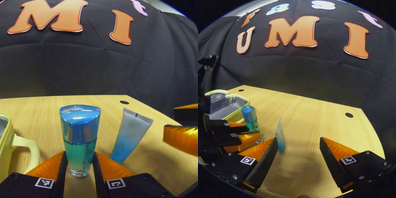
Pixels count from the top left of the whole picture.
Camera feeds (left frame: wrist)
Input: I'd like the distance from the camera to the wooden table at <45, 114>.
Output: 34.3 centimeters
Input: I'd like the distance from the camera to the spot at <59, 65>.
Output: 46.5 centimeters
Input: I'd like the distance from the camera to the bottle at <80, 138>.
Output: 8.8 centimeters
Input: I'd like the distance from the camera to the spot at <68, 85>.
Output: 53.8 centimeters
